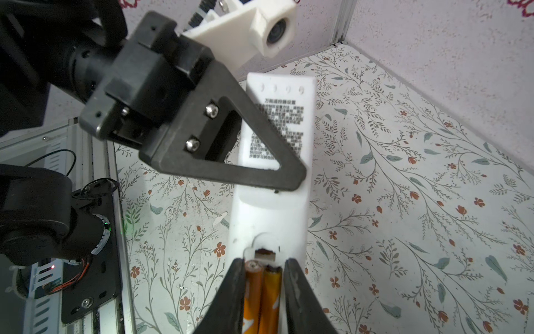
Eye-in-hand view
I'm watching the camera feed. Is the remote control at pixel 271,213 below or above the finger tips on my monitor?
The remote control at pixel 271,213 appears above the finger tips in the frame.

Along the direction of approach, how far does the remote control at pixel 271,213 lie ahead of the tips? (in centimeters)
Still 2.5 cm.

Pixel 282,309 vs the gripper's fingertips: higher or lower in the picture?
Pixel 282,309 is lower in the picture.

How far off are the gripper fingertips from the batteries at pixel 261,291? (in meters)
The batteries at pixel 261,291 is 0.015 m away.

